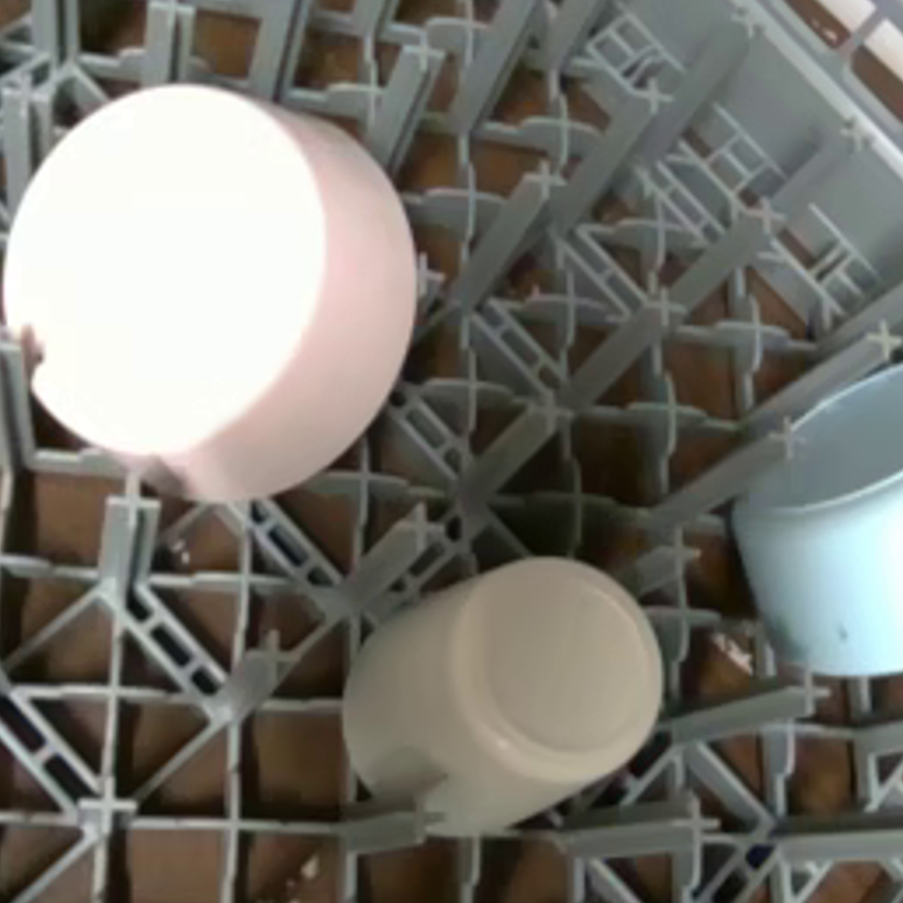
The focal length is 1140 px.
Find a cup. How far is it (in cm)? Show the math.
Pixel: (211, 260)
Edge pixels: (24, 193), (394, 378)
Apparent size = √((394 − 24)² + (378 − 193)²) = 414 px
Actual size ≈ 11.1 cm
Depth = focal length × actual size / apparent size = 1140 × 11.1 / 414 = 30.6 cm
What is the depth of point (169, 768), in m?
0.346
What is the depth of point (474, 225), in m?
0.420
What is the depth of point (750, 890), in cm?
37.3
